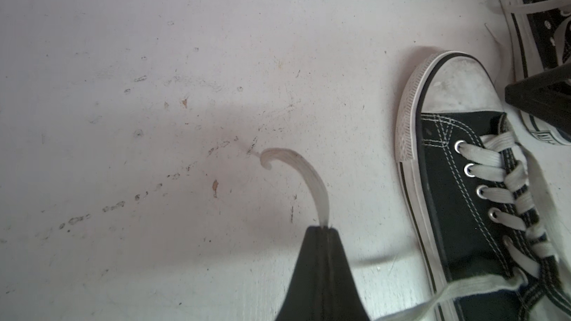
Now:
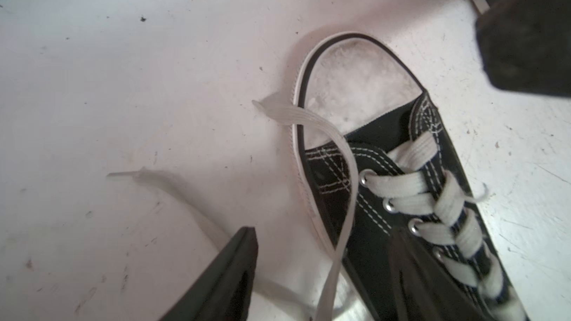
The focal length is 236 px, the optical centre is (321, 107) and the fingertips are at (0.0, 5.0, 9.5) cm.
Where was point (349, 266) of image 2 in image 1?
[429, 201]
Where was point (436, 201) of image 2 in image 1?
[507, 174]
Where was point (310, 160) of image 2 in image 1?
[424, 120]
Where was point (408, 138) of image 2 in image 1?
[495, 131]
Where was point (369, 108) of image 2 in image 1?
[476, 103]
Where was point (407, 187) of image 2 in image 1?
[491, 159]
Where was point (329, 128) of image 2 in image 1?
[447, 104]
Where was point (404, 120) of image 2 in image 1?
[494, 120]
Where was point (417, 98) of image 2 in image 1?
[504, 111]
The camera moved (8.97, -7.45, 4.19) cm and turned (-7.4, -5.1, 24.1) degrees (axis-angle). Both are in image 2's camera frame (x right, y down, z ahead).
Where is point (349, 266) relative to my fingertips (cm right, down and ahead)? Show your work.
In image 1: (429, 201)
Lens distortion: small
Corrected for the turn = (429, 201) rotated by (7.4, 5.1, -24.1) degrees = (475, 115)
Disparity in y = 115 - 266 = -151 px
Pixels from centre = 115 - 107 = 8 px
Depth = (focal length * move down - pixels from centre * move ahead) / disparity = (236 * (-7.45) - 8 * 4.19) / (-151) = (-1758.2 - 33.52) / (-151) = -1791.72 / (-151) = 11.9 cm
Right of the camera ~ 1.4 cm
Down from the camera ~ 7.5 cm
Offset = (right, down, depth) - fingertips = (1.4, 7.5, 11.9) - (0.0, 5.0, 9.5) = (1.4, 2.5, 2.4) cm
If I closed now, would that point be between the fingertips? no
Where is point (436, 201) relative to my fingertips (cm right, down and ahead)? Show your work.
In image 1: (507, 174)
Lens distortion: small
Corrected for the turn = (507, 174) rotated by (7.4, 5.1, -24.1) degrees = (548, 56)
Disparity in y = 56 - 201 = -145 px
Pixels from centre = 56 - 107 = -51 px
Depth = (focal length * move down - pixels from centre * move ahead) / disparity = (236 * (-7.45) - (-51) * 4.19) / (-145) = (-1758.2 - (-213.69)) / (-145) = -1544.51 / (-145) = 10.7 cm
Right of the camera ~ 5.3 cm
Down from the camera ~ 4.0 cm
Offset = (right, down, depth) - fingertips = (5.3, 4.0, 10.7) - (0.0, 5.0, 9.5) = (5.3, -1.0, 1.2) cm
If I closed now, would that point be between the fingertips? no
